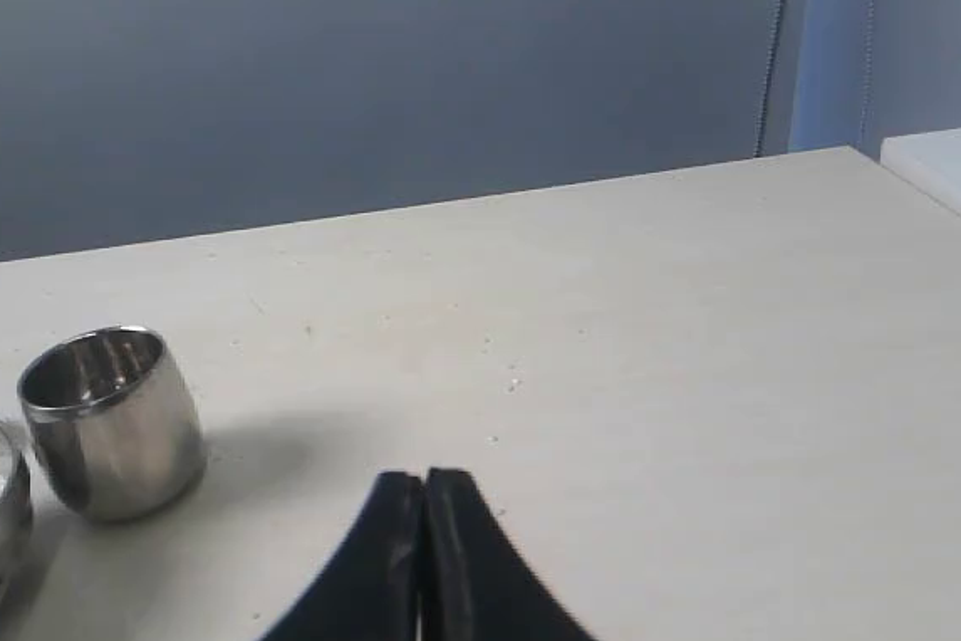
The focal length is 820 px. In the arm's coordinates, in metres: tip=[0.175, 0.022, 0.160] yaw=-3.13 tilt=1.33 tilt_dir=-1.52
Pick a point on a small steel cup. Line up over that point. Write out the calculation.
Small steel cup: pixel (114, 423)
Where the gripper would land: below the image
Gap right in the image ≈ -0.159 m
Gap up in the image ≈ 0.194 m
Image right, in the arm's axes = (cos(yaw), sin(yaw)) = (cos(-3.13), sin(-3.13)) = (-1.000, -0.012)
Image up, in the arm's axes = (-sin(yaw), cos(yaw)) = (0.012, -1.000)
Move = gap right × image right + gap up × image up = -0.159 × (-1.000, -0.012) + 0.194 × (0.012, -1.000) = (0.161, -0.192) m
New position = tip + move = (0.175, 0.022) + (0.161, -0.192) = (0.336, -0.170) m
Length of the move = √(0.161² + (-0.192)²) = 0.251 m
Lined up to begin with (within 0.02 m)? 0.251 ≥ 0.02, so no
